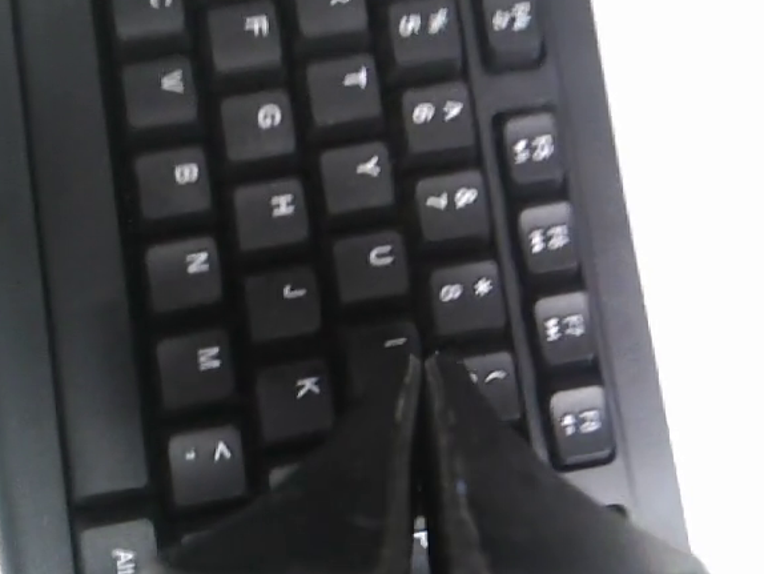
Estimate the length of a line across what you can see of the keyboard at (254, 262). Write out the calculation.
Real span: about 12.1 cm
Edge pixels: (46, 284), (625, 223)
Apparent span = sqrt((625 - 46)^2 + (284 - 223)^2) = 582 px
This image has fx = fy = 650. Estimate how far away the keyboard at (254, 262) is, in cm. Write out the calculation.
Distance = focal length * real span / apparent span = 650 * 12.1 / 582 = 13.5 cm
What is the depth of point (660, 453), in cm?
13.6
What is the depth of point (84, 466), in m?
0.131
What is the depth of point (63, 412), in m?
0.132
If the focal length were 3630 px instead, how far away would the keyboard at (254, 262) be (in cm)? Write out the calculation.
Distance = focal length * real span / apparent span = 3630 * 12.1 / 582 = 75.5 cm
